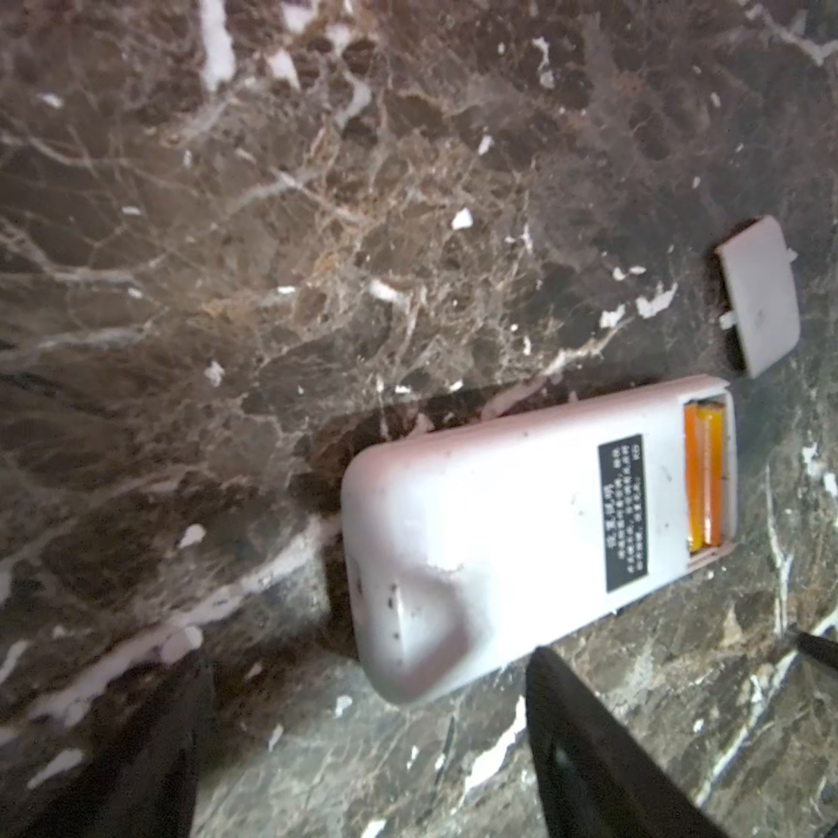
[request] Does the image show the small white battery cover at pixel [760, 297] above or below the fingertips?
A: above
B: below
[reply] A
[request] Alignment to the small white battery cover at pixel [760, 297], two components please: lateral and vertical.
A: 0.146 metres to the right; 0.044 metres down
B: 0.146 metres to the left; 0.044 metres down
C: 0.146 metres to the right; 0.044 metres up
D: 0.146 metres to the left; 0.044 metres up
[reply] C
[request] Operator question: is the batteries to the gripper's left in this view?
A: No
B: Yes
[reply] A
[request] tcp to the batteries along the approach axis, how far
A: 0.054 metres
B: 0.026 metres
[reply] A
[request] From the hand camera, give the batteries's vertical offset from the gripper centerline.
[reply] 0.004 metres up
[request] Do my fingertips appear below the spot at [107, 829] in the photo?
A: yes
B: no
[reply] B
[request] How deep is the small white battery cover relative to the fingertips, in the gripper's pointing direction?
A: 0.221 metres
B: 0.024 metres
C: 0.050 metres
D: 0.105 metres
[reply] D
